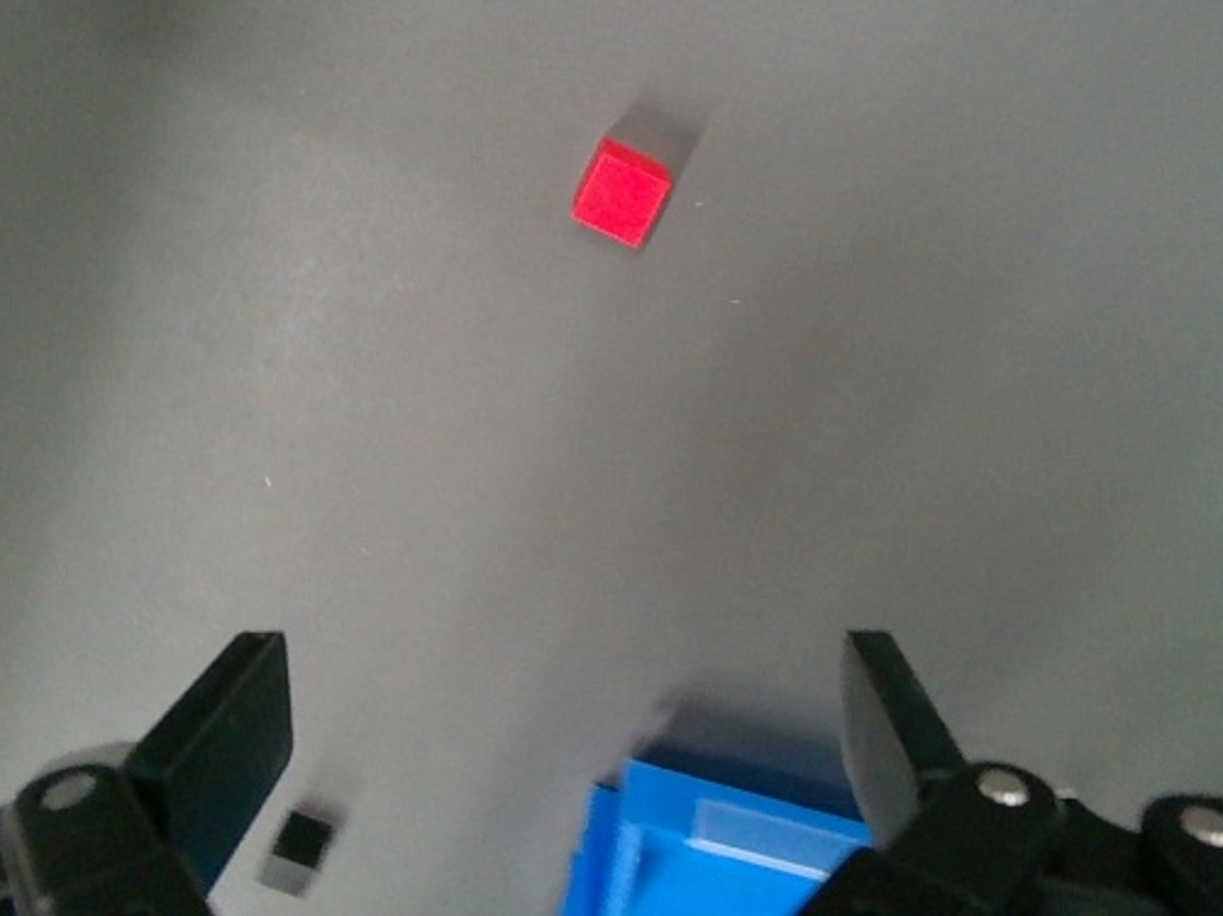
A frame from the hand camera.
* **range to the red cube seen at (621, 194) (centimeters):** 46
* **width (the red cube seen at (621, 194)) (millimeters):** 40
